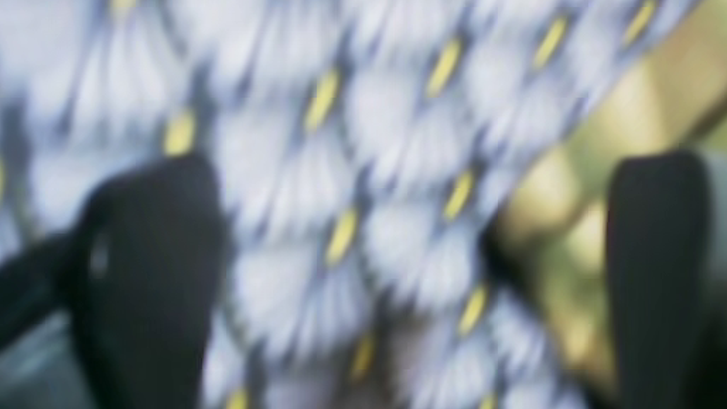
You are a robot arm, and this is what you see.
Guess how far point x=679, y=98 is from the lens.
183 millimeters
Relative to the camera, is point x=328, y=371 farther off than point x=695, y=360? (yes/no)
yes
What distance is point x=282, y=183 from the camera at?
140 millimeters
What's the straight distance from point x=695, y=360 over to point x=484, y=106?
87 millimeters
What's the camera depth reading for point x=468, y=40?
154 millimeters
